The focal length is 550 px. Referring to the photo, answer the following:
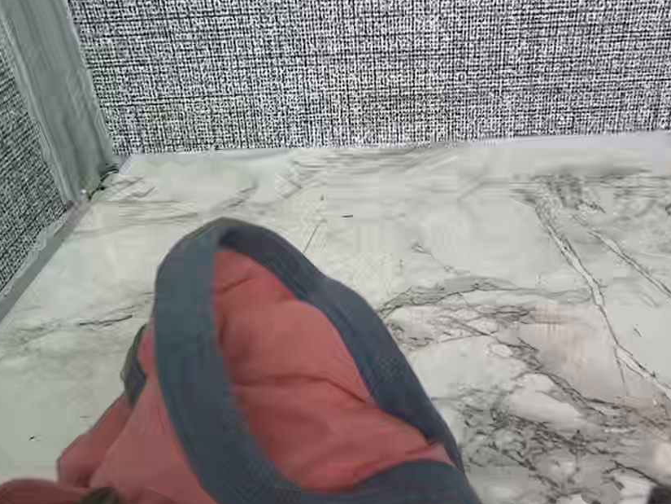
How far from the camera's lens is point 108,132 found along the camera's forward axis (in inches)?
20.66

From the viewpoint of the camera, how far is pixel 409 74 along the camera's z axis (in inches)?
19.01

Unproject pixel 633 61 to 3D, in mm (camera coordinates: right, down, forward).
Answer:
(270, -161, 461)

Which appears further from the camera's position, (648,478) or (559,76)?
(559,76)

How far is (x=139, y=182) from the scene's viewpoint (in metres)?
0.45

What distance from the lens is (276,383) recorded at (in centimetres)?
16.1

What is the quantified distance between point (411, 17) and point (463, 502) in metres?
0.40

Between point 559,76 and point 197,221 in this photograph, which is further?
point 559,76

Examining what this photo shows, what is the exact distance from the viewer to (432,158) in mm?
446

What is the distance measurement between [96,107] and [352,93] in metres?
0.23

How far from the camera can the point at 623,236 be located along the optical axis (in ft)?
1.14

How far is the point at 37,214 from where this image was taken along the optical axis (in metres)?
0.49

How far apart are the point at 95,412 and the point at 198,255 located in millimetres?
148

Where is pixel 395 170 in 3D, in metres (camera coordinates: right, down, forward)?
(0.051, -0.062, 0.435)

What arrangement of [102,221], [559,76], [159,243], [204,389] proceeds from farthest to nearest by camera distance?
1. [559,76]
2. [102,221]
3. [159,243]
4. [204,389]

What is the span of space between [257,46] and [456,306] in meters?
0.30

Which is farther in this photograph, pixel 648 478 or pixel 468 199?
pixel 468 199

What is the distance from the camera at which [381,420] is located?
0.539ft

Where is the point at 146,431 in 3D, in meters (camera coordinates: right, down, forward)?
(-0.048, 0.043, 0.150)

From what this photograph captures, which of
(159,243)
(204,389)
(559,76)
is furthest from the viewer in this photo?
(559,76)

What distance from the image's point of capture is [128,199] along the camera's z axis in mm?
434

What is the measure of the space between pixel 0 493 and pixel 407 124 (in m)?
0.42

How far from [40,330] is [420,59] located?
35.0 cm
